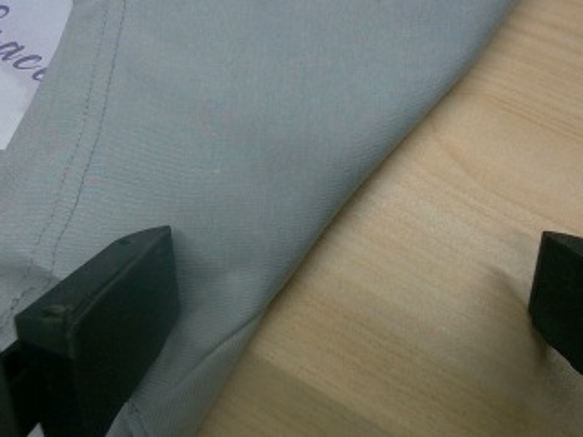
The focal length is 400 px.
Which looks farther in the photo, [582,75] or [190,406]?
[582,75]

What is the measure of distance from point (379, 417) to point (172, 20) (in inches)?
4.63

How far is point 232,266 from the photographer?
0.088 m

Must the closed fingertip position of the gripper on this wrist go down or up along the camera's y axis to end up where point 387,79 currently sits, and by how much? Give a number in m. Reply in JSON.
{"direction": "up", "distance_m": 0.043}

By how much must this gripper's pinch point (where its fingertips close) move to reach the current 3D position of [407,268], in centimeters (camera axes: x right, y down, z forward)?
(1.4, 0.7, -0.9)

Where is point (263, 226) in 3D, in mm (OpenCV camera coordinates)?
(-6, 2, 90)

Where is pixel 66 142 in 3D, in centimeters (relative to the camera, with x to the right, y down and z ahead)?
(-5.5, -1.9, 10.1)

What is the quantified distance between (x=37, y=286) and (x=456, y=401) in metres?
0.098

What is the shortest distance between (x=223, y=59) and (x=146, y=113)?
24mm

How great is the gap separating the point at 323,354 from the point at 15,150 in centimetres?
9.2

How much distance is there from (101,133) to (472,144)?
102 mm

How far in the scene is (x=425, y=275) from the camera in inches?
3.99

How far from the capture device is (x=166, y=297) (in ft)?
0.266

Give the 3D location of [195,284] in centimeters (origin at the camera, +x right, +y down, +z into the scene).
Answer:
(-2.1, 1.4, 8.8)

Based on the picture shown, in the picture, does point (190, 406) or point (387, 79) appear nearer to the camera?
point (190, 406)

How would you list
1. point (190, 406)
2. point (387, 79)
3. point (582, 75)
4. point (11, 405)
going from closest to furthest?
point (11, 405) < point (190, 406) < point (387, 79) < point (582, 75)

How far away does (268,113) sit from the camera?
0.323 feet

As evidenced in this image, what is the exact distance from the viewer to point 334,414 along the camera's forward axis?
9.1 centimetres

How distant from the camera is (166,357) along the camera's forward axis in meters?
0.083

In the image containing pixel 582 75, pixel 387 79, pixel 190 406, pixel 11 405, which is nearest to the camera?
pixel 11 405

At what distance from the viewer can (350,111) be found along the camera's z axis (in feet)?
0.321

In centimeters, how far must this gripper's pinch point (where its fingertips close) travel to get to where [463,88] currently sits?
6.2

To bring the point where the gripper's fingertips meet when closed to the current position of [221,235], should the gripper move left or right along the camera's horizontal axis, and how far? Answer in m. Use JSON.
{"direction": "left", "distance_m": 0.032}

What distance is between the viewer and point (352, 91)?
0.327ft

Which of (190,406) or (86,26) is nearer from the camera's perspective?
(190,406)

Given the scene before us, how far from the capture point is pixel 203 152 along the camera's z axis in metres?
0.097

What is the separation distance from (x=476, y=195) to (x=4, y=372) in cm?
10.8
